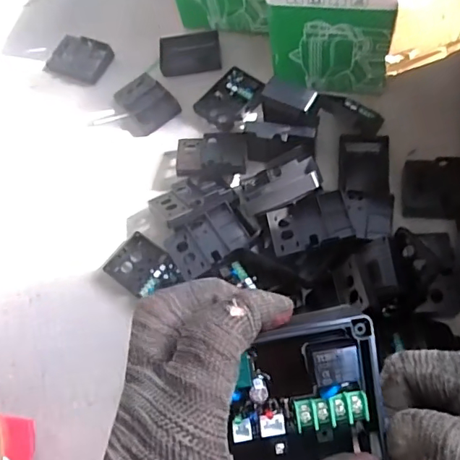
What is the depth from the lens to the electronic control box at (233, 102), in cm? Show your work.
Opposite edges: (207, 122), (254, 77)
Actual span across the line of sight ≈ 12.6 cm
Apparent span = √((254 − 207)² + (122 − 77)²) = 65 px
Focal length ≈ 490 px
Distance from the camera = focal length × actual span ÷ apparent span = 490 × 12.6 ÷ 65 = 95.0 cm
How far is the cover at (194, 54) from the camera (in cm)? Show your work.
Opposite edges: (159, 59), (220, 49)
Actual span across the line of sight ≈ 12.5 cm
Apparent span = √((220 − 159)² + (59 − 49)²) = 62 px
Distance from the camera = focal length × actual span ÷ apparent span = 490 × 12.5 ÷ 62 = 98.8 cm
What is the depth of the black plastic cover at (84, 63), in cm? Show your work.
Opposite edges: (54, 49), (107, 69)
Actual span across the line of sight ≈ 11.8 cm
Apparent span = √((107 − 54)² + (69 − 49)²) = 57 px
Distance from the camera = focal length × actual span ÷ apparent span = 490 × 11.8 ÷ 57 = 101.4 cm
